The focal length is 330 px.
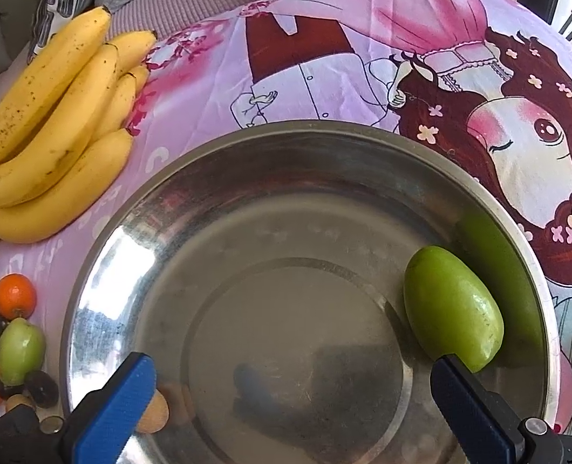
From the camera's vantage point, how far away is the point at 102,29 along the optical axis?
175 mm

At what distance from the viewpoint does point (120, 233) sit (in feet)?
0.53

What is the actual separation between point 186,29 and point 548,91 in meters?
0.35

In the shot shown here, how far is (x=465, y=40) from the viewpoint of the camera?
0.20 metres

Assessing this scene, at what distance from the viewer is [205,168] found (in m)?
0.17

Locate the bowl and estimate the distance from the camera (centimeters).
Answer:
(262, 158), 16.9 centimeters

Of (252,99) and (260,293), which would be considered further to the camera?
(252,99)

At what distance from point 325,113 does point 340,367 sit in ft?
0.48

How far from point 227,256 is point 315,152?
0.07m

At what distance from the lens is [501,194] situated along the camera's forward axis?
0.15 metres

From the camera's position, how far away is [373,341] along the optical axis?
0.14 m

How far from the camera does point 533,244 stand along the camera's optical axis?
5.28 inches

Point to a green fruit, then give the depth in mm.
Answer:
(452,314), 111 mm

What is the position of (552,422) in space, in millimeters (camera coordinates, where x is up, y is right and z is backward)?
(-71, 104, -81)

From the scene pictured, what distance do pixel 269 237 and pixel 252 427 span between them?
0.10 metres

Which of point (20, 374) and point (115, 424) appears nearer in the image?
point (115, 424)

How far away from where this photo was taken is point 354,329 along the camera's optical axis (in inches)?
5.81

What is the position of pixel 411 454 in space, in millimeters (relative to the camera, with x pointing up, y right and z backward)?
(-99, 57, -117)

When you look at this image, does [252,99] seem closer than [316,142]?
No
